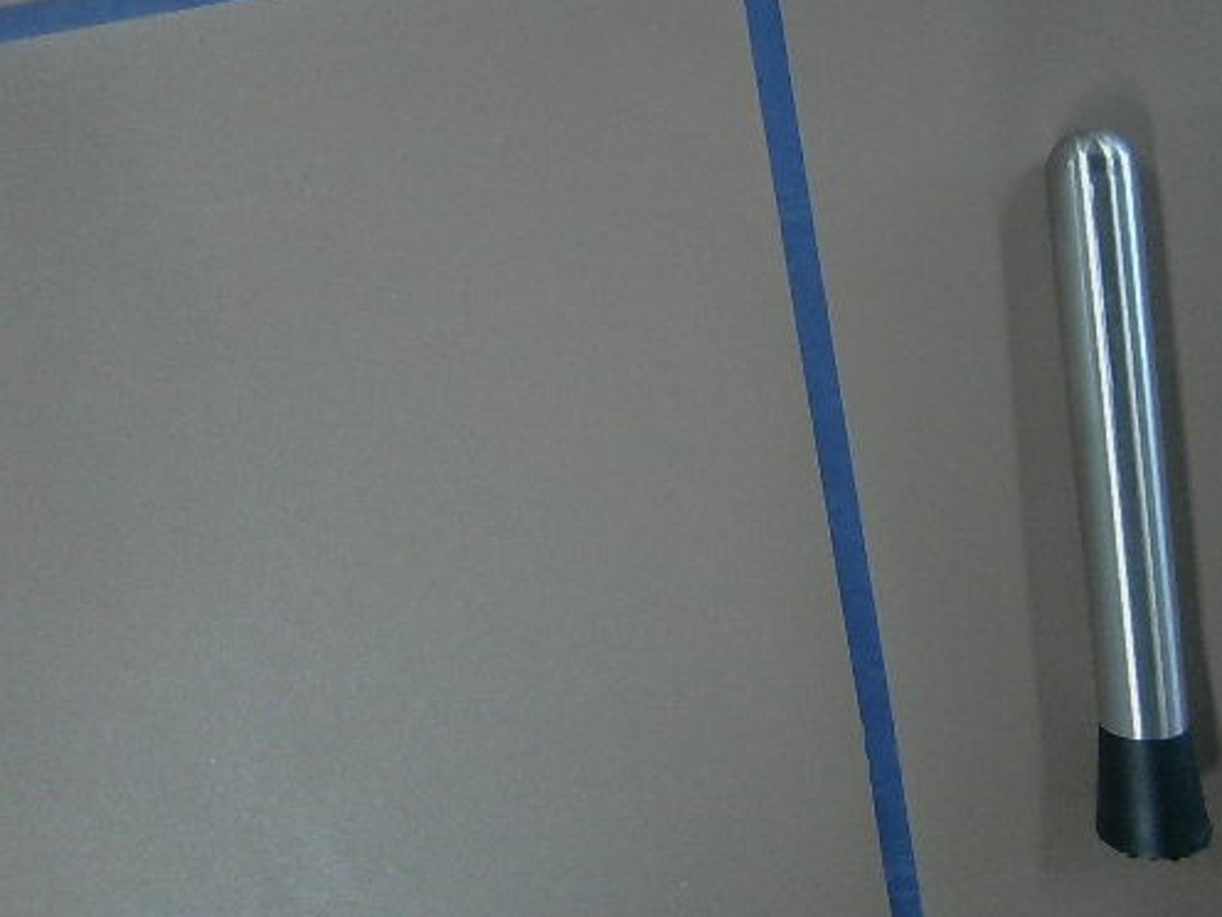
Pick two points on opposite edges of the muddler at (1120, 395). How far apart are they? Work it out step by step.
Actual size ≈ 21.1 cm
Endpoints: (1100, 131), (1156, 858)
Apparent size = sqrt((1156 - 1100)^2 + (858 - 131)^2) = 729 px
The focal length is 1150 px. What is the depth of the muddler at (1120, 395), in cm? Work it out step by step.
Distance = focal length * actual size / apparent size = 1150 * 21.1 / 729 = 33.3 cm
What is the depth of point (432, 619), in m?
0.351
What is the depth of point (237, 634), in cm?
35.2
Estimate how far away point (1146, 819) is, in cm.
33.3
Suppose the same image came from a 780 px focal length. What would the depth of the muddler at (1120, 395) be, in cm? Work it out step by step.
Distance = focal length * actual size / apparent size = 780 * 21.1 / 729 = 22.6 cm
